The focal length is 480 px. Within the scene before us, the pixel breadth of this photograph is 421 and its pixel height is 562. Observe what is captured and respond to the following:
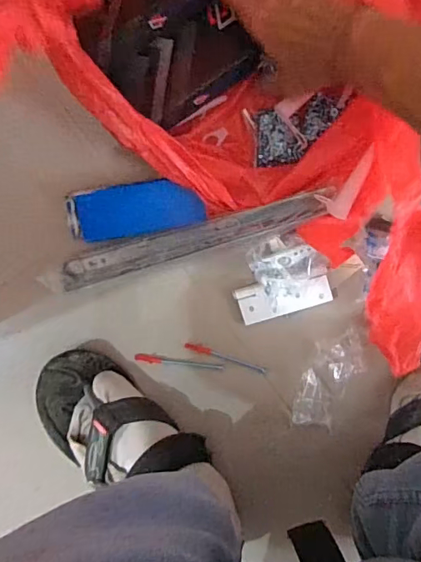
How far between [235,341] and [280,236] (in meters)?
0.133

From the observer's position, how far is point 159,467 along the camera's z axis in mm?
517

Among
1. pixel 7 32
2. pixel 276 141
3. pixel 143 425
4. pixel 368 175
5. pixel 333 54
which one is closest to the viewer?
pixel 7 32

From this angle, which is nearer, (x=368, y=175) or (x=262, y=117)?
(x=368, y=175)

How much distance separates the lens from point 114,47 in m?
0.435

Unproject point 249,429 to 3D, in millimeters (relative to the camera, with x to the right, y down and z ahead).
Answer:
(51, 170, 563)

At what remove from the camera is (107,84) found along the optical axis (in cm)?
41.3

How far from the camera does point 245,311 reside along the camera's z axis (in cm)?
52.9

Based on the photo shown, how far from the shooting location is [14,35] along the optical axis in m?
0.256

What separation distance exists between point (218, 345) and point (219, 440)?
0.374 ft

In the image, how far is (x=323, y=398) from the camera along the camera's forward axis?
543 mm

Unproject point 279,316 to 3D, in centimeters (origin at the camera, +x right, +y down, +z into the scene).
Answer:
(8.1, 3.9, 52.8)

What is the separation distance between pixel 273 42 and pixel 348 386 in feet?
1.209

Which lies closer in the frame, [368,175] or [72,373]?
[368,175]

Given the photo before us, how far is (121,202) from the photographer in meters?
0.518

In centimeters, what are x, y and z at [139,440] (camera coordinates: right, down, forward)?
(-6.8, 16.7, 53.1)

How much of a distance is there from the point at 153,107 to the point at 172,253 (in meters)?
0.148

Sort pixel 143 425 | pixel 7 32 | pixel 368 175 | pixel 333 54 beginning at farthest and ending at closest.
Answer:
pixel 143 425
pixel 368 175
pixel 333 54
pixel 7 32

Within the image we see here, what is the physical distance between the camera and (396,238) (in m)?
0.388

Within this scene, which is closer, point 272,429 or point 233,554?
point 233,554

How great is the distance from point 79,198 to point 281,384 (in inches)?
11.77

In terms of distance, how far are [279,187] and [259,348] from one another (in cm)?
18.6

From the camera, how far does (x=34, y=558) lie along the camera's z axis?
0.235m
